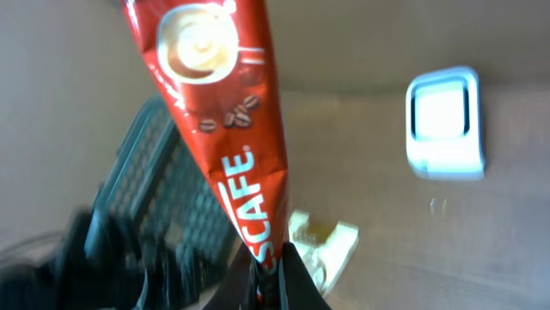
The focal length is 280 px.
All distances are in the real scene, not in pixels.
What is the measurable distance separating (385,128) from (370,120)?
4.1 cm

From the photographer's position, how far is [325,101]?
67.1 centimetres

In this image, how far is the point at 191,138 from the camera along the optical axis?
0.066 m

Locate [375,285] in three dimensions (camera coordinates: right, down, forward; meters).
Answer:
(0.156, 0.199, 0.418)

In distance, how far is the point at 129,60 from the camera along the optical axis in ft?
2.702

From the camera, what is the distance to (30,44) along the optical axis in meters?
0.690

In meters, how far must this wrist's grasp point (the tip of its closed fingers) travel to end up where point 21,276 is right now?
0.362

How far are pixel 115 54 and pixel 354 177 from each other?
747mm

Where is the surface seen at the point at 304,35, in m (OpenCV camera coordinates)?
(0.058, -0.213, 0.503)

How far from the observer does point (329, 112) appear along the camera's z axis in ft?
2.108

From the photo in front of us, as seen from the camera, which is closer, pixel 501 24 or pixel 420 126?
pixel 501 24

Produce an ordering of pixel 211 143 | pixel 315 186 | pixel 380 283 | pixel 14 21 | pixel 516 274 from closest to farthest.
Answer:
pixel 211 143 < pixel 516 274 < pixel 380 283 < pixel 315 186 < pixel 14 21

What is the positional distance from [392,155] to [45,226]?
86.1 centimetres

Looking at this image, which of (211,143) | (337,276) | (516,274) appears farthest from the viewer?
(337,276)

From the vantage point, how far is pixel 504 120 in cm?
38.7

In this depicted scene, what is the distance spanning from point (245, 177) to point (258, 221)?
0.013 meters

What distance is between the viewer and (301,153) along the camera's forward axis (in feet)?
2.138

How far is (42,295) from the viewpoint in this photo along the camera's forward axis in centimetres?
29.7

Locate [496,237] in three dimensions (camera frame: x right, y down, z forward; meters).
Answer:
(0.278, 0.104, 0.342)

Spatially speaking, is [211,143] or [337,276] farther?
[337,276]

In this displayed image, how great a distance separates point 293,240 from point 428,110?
0.323 metres

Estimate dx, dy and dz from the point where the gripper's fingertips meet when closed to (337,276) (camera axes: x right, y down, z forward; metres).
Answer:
(0.108, 0.169, 0.366)

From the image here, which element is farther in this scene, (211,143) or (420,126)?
(420,126)

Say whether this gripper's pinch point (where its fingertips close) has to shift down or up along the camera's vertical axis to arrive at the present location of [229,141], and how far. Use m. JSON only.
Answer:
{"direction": "up", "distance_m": 0.038}

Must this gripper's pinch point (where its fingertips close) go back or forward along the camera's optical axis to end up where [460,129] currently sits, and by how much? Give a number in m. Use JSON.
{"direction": "forward", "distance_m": 0.263}

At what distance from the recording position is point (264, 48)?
60 millimetres

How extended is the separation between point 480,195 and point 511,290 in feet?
0.374
